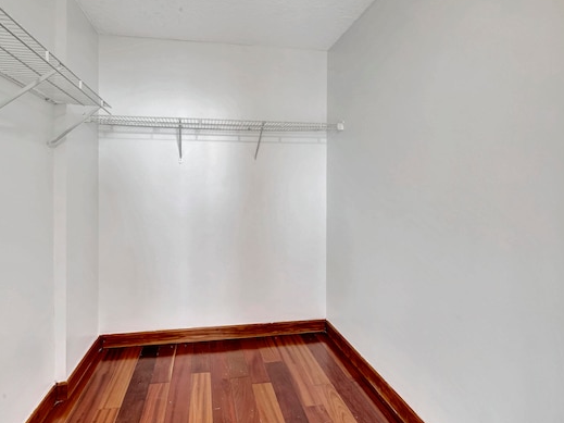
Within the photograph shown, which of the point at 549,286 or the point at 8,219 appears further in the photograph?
the point at 8,219

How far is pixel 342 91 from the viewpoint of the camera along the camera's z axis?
2.24 meters

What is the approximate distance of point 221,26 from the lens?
2.04m

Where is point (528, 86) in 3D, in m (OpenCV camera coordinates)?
(0.77, -0.39, 1.02)

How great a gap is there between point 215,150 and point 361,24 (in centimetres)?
129

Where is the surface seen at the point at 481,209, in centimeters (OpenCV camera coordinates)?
(73, -1, 118)

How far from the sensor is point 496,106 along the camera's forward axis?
1128 mm

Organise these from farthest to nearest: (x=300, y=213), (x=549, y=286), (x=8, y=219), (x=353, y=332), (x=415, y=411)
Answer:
(x=300, y=213), (x=353, y=332), (x=415, y=411), (x=8, y=219), (x=549, y=286)

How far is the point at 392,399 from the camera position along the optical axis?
1648mm

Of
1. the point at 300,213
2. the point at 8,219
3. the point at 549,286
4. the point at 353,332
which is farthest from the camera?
the point at 300,213

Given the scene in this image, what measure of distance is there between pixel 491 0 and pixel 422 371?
1.54 meters

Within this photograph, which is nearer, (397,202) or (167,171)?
(397,202)

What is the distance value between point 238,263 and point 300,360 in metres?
0.82

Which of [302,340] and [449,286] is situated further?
[302,340]

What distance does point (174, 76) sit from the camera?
85.4 inches

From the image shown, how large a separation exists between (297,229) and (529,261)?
1.59m

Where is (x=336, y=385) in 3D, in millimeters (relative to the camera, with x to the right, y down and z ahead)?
(319, 1053, 1828)

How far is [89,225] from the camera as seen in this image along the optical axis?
1.89m

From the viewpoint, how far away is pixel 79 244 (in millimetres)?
1731

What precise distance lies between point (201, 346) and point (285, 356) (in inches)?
25.1

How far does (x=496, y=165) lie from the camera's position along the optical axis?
113cm

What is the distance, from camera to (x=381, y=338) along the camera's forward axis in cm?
178

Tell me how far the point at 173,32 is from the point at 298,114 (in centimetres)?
108
